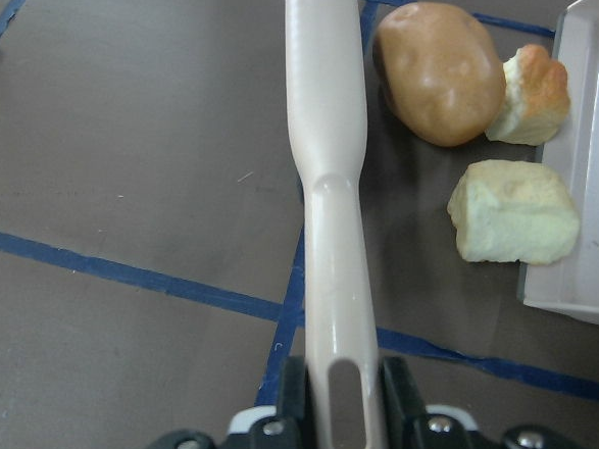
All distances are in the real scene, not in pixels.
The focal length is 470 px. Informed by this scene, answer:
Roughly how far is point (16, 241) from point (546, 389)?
297 millimetres

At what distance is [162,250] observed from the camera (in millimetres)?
268

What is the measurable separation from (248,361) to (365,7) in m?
0.255

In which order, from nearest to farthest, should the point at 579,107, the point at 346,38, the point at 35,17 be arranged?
1. the point at 346,38
2. the point at 579,107
3. the point at 35,17

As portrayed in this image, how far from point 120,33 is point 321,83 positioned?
0.647 ft

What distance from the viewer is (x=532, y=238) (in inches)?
9.18

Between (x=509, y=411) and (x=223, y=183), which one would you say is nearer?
(x=509, y=411)

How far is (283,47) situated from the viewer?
0.322m

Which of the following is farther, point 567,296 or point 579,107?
point 579,107

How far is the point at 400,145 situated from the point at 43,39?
25.1cm

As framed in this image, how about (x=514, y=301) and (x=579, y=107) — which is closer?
(x=514, y=301)

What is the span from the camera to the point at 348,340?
0.151 metres

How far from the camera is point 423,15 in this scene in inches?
10.49

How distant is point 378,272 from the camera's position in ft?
0.867

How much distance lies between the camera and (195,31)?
12.87 inches

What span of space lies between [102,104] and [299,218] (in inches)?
5.85

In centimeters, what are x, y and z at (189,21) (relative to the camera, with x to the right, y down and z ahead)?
(-7.7, -14.1, 33.0)

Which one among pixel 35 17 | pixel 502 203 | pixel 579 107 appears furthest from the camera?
pixel 35 17

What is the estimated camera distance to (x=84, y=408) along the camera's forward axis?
23.7 centimetres

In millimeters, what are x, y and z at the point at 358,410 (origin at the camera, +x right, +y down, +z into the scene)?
(18, 56, 142)

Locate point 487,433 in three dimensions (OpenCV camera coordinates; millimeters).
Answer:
(93, 104, 234)

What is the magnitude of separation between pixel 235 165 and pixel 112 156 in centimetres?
7.5

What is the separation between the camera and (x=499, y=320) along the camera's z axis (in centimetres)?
25.5
